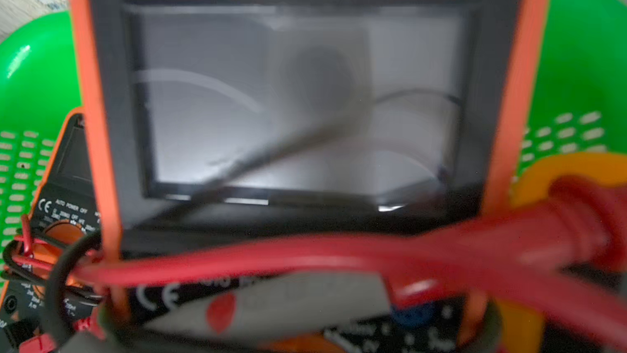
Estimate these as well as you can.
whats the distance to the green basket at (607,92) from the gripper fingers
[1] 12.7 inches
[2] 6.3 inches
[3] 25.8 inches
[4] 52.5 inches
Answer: [2] 6.3 inches
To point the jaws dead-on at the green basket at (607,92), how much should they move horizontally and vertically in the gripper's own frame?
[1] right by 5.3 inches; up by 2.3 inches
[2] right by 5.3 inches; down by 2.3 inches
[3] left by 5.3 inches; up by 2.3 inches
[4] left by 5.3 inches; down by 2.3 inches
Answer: [1] right by 5.3 inches; up by 2.3 inches
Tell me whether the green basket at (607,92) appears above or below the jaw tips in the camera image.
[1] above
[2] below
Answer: [1] above
